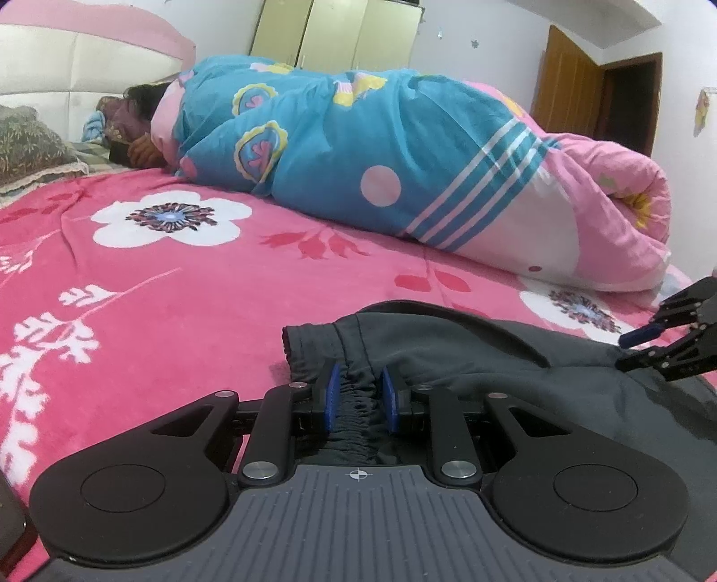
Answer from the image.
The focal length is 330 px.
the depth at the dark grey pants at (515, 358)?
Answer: Around 19.7 cm.
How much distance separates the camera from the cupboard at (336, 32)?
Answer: Maybe 160.2 cm.
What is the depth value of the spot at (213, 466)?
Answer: Roughly 5.8 cm.
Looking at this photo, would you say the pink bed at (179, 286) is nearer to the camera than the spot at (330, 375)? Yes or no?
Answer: No
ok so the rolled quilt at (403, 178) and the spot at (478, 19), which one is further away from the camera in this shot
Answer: Farther: the spot at (478, 19)
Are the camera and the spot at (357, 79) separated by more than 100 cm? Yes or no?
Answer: No
